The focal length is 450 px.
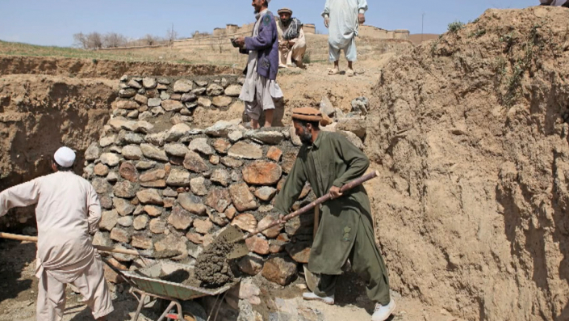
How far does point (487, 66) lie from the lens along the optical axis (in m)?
3.55

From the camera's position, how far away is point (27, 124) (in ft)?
20.0

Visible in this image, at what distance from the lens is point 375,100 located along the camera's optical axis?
4567mm

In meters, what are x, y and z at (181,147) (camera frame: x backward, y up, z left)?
(-4.81, 0.14, 1.09)

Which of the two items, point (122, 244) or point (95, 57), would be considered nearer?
point (122, 244)

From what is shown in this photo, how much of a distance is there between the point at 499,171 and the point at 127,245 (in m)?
3.91

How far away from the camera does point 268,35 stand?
4839 millimetres

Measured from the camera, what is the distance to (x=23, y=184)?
11.7 ft

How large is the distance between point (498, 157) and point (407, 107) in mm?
955

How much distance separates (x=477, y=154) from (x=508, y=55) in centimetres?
78

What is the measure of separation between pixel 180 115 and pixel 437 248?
144 inches

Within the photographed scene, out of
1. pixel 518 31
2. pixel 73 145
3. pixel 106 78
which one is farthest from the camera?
pixel 106 78

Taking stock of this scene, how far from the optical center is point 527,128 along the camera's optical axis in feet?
10.5

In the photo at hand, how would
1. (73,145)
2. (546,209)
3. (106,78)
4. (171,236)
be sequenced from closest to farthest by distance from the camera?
(546,209) < (171,236) < (73,145) < (106,78)

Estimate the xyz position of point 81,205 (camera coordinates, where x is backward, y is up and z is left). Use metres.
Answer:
(-3.64, -0.36, 1.63)

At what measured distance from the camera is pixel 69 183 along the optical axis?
143 inches

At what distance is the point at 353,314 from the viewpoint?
149 inches

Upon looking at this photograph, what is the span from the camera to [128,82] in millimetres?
5856

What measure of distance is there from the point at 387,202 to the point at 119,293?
9.87 feet

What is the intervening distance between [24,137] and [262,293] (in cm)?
414

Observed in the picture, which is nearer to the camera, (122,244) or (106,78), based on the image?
(122,244)

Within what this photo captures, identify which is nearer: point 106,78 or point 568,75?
point 568,75

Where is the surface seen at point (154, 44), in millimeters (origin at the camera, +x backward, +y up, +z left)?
(-22528, 5795, 6477)
